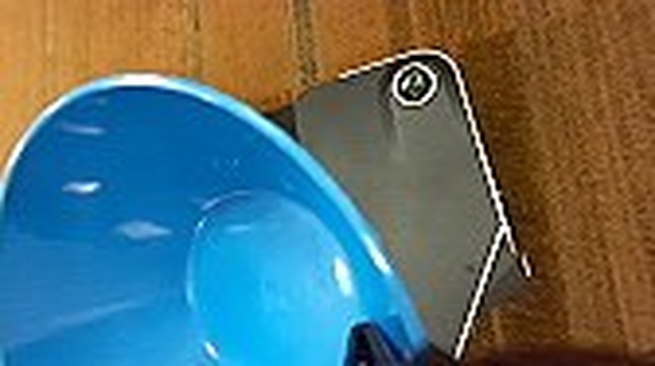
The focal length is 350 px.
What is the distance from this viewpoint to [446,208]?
45.4 cm

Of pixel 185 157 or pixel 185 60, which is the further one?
pixel 185 60

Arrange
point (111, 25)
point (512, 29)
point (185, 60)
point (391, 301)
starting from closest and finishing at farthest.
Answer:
point (391, 301)
point (512, 29)
point (185, 60)
point (111, 25)

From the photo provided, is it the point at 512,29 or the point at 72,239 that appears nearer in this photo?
the point at 72,239

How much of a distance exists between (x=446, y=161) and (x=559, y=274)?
329 mm

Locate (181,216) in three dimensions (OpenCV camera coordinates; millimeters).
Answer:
(-73, 17, 178)

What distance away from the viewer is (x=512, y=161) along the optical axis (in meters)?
0.634

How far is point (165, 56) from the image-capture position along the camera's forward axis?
98.3 centimetres

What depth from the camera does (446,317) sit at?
434 mm

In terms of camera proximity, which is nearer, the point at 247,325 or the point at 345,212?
the point at 345,212

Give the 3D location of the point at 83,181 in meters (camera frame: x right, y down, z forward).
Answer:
(-0.107, -0.001, 0.155)

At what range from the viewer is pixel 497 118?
2.131ft

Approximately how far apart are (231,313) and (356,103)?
40.6 centimetres

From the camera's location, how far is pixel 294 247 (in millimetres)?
164

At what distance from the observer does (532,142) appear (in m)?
0.626

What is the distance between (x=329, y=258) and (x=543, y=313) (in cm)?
60.7

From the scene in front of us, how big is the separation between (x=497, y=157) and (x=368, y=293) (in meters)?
0.597

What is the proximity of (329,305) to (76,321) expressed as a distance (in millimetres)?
119

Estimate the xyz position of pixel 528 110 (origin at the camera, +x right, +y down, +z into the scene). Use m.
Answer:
(0.362, -0.130, 0.632)

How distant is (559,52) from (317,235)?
671 millimetres

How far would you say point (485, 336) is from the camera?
24.67 inches

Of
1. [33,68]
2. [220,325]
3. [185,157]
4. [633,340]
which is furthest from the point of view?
[33,68]

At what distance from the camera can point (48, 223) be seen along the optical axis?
0.513ft
